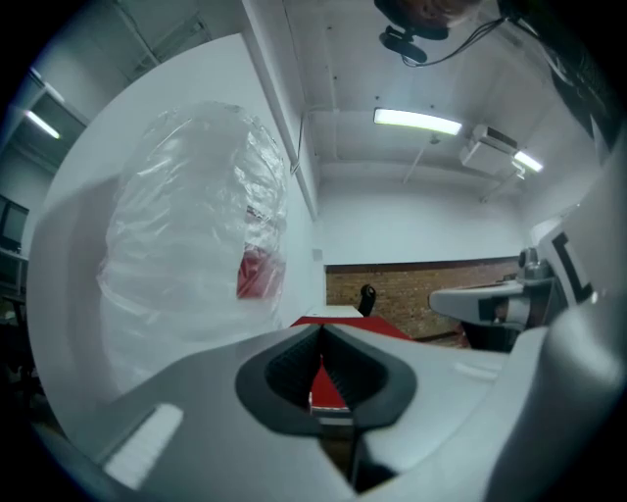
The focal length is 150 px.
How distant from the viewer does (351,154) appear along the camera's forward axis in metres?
2.009

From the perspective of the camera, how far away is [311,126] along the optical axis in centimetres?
155.3

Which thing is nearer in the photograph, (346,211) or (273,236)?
(273,236)

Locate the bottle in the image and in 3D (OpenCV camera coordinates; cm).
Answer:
(196, 265), at (-9.9, 1.2, 10.3)

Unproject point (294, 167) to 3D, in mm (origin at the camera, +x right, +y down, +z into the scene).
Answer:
(-170, -686, 1113)

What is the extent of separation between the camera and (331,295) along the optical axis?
2.210 meters

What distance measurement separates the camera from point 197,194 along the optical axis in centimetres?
10.8

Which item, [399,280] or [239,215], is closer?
[239,215]

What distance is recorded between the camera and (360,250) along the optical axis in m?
2.158

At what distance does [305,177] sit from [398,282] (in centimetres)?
199.2

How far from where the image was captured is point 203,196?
0.367 ft

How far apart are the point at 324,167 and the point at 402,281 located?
2.187 meters

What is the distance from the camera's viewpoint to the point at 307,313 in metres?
1.550

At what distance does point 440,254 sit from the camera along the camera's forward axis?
1970mm

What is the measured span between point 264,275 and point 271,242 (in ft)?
0.137

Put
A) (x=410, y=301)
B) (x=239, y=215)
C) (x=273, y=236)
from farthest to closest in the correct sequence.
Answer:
(x=410, y=301) → (x=273, y=236) → (x=239, y=215)

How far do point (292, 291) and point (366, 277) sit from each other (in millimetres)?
1441

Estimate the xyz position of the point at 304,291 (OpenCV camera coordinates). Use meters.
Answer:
(-0.116, 0.438, 1.530)
